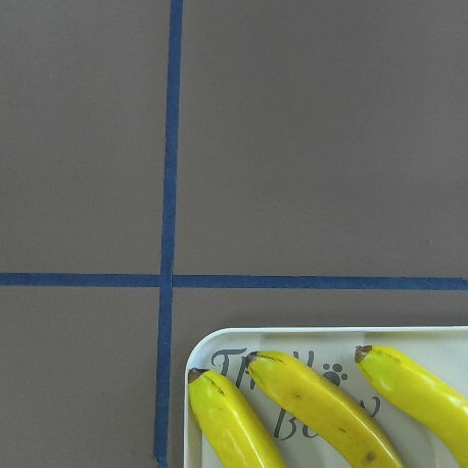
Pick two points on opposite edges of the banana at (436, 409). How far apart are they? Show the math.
Actual span ≈ 3.2 cm
Edge pixels: (424, 424), (454, 390)
Apparent span = √((454 − 424)² + (424 − 390)²) = 45 px
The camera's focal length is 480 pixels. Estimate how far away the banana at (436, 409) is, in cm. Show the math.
Distance from the camera = focal length × actual span / apparent span = 480 × 3.2 / 45 = 34.1 cm
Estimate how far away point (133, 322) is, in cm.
36.4
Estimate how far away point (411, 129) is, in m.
0.389
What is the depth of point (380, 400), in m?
0.367
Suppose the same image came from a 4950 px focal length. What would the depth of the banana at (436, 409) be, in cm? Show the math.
Distance from the camera = focal length × actual span / apparent span = 4950 × 3.2 / 45 = 352.0 cm
